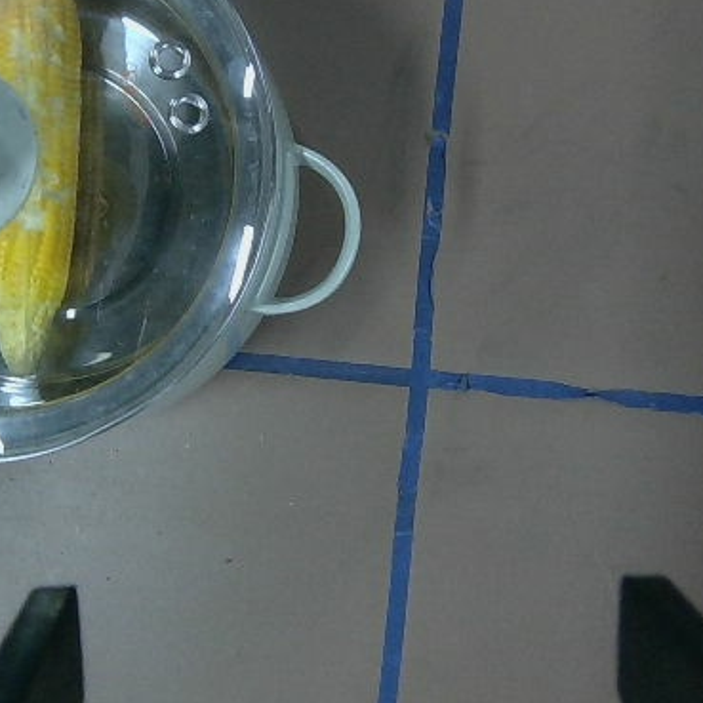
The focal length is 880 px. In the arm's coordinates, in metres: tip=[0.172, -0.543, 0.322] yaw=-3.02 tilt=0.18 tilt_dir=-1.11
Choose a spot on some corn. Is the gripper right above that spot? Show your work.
Corn: at (27, 21)
Going straight down, the gripper lands at: (340, 431)
Error right in the image: about -0.137 m
Error up in the image: about 0.195 m
Image right, in the arm's axes = (cos(yaw), sin(yaw)) = (cos(-3.02), sin(-3.02)) = (-0.993, -0.121)
Image up, in the arm's axes = (-sin(yaw), cos(yaw)) = (0.121, -0.993)
Move = error right * image right + error up * image up = -0.137 * (-0.993, -0.121) + 0.195 * (0.121, -0.993) = (0.160, -0.177) m
Target = tip + move = (0.172, -0.543) + (0.160, -0.177) = (0.332, -0.720) m
Length of the move = sqrt(0.160^2 + (-0.177)^2) = 0.239 m
Lined up (within 0.02 m)? 0.239 >= 0.02, so no
